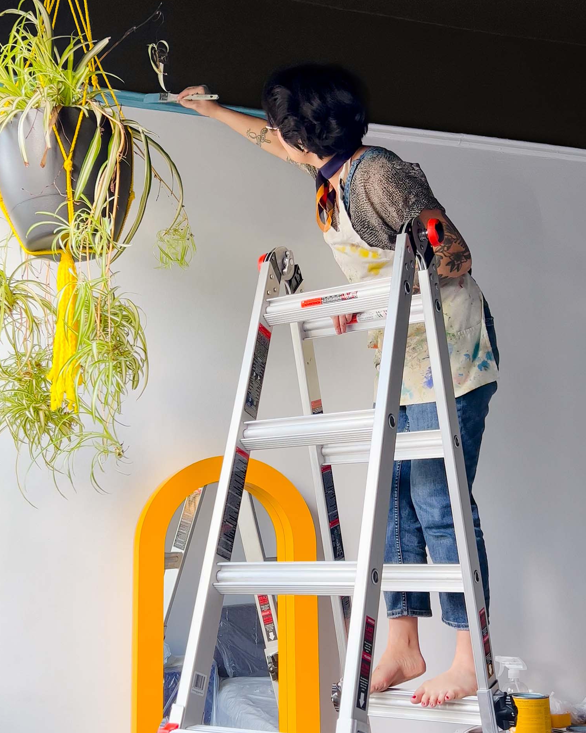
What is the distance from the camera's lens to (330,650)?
2.17 meters

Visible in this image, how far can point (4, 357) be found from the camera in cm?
207

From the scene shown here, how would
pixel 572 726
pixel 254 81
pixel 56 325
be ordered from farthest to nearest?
pixel 254 81 > pixel 572 726 > pixel 56 325

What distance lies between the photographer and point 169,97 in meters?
2.29

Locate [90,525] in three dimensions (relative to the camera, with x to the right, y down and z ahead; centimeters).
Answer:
(-54, 43, 205)

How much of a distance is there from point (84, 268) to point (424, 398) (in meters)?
1.05

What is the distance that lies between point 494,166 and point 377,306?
1464 mm

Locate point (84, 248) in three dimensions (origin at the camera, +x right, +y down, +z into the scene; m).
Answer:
(-0.44, -0.25, 1.60)

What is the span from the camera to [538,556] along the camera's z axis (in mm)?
2488

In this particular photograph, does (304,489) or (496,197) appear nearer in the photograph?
(304,489)

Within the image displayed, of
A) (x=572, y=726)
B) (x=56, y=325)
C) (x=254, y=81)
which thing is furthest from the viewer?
(x=254, y=81)

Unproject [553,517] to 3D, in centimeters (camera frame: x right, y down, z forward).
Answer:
(87, 50, 255)

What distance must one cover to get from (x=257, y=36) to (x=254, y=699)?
6.69 ft

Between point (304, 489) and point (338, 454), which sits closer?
point (338, 454)

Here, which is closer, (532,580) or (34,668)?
(34,668)

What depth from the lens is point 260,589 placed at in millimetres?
1357

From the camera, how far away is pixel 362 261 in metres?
1.87

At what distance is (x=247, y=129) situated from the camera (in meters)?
2.29

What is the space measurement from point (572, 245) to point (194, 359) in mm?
1491

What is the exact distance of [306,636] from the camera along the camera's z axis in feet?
6.97

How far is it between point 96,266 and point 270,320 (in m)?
0.74

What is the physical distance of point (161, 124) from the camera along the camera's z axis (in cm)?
235

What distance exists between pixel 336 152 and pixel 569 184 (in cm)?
140
